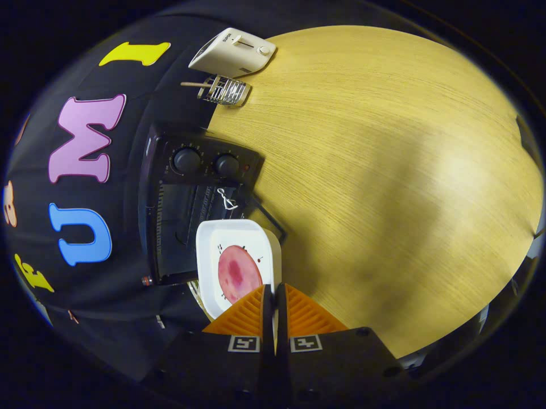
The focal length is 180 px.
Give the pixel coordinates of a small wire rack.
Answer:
(224, 91)

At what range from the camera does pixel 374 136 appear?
0.187 metres

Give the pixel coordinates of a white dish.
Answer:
(236,238)

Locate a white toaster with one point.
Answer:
[234, 52]

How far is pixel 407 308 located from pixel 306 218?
205 mm

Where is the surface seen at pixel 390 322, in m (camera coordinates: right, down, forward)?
(0.148, 0.173, 0.144)

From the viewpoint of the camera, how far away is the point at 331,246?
22.5 cm

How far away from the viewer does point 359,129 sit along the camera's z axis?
20.1cm

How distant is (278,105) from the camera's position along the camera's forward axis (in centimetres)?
30.8

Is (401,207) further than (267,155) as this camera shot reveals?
No

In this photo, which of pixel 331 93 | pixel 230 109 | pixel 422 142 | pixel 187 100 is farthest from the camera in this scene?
pixel 187 100

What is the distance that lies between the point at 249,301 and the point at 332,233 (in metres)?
0.154

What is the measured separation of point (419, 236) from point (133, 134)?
2.700 ft

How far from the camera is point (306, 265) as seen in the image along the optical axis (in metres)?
0.248

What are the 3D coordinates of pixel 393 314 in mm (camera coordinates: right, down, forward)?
(148, 156, 145)

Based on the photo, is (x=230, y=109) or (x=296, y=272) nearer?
(x=296, y=272)

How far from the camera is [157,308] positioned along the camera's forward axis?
2.039 ft

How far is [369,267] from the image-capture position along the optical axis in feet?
0.602

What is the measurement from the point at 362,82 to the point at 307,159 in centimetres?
17.0

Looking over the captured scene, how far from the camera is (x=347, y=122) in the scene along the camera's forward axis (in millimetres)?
212
